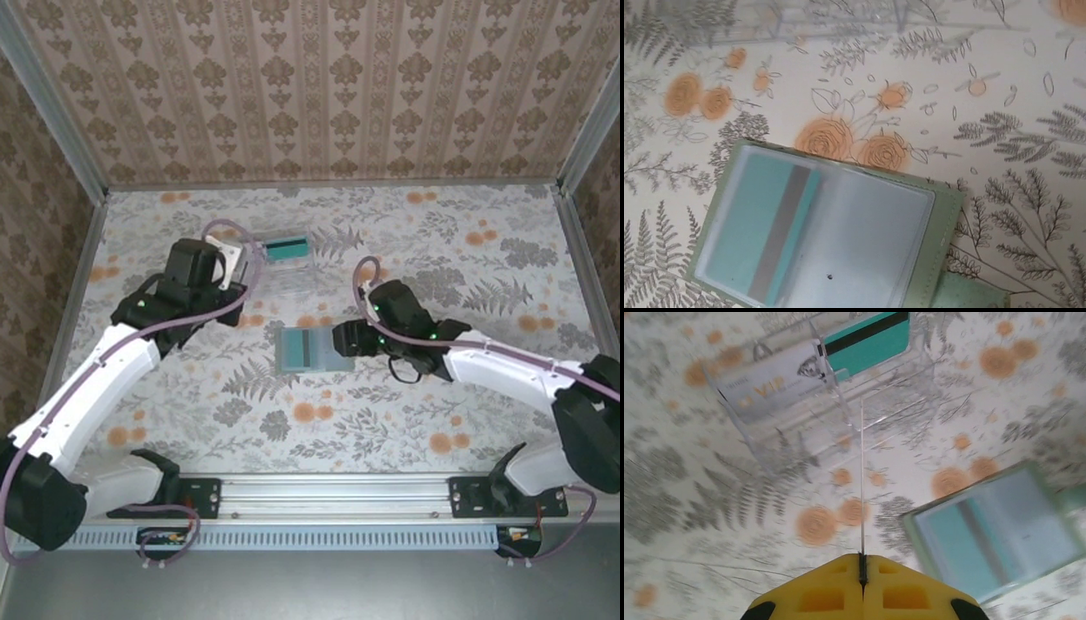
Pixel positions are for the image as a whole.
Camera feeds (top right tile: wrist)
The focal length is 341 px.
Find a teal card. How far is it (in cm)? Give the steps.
Pixel: (763, 230)
Opposite edges: (738, 291), (786, 160)
Apparent span = √((786 - 738)² + (291 - 160)²) = 140 px
Real span ≈ 8.7 cm
Depth = focal length · real span / apparent span = 341 · 8.7 / 140 = 21.2 cm
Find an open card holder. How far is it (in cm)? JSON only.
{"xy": [829, 264], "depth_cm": 19.2}
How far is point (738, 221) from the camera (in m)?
0.221
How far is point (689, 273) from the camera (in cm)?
22.8
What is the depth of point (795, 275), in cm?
19.8
